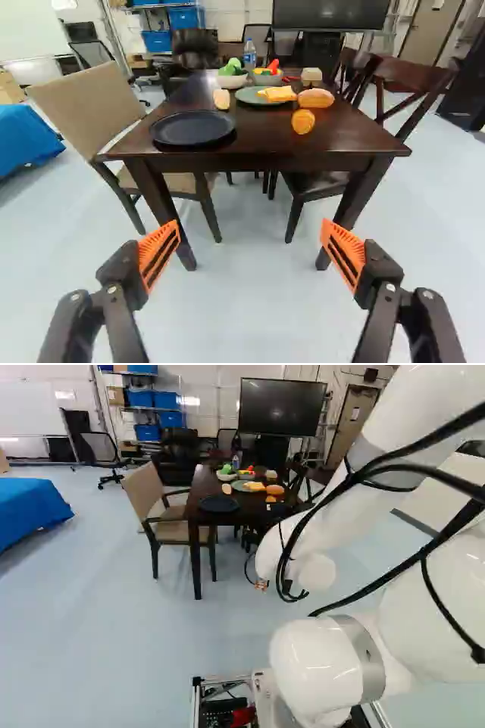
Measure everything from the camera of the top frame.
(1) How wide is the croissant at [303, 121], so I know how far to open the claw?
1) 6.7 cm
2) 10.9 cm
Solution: 1) 6.7 cm
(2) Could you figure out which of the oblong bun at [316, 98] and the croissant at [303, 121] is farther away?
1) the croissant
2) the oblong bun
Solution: 2) the oblong bun
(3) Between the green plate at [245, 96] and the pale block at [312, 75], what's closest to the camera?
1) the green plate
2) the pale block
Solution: 1) the green plate
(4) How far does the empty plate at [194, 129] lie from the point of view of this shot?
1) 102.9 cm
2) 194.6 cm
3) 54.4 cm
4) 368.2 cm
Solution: 3) 54.4 cm
